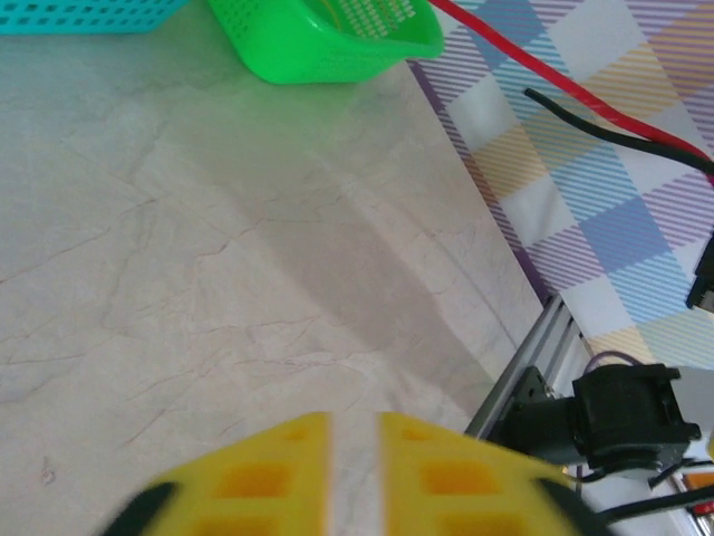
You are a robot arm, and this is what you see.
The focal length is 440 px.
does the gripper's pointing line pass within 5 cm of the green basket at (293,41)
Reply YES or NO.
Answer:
NO.
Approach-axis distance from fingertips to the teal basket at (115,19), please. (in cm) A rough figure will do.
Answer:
26
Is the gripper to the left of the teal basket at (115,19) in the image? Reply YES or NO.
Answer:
NO.
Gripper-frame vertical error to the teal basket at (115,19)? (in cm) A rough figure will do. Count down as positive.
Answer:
-9
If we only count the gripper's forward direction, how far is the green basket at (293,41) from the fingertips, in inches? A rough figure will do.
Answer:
12
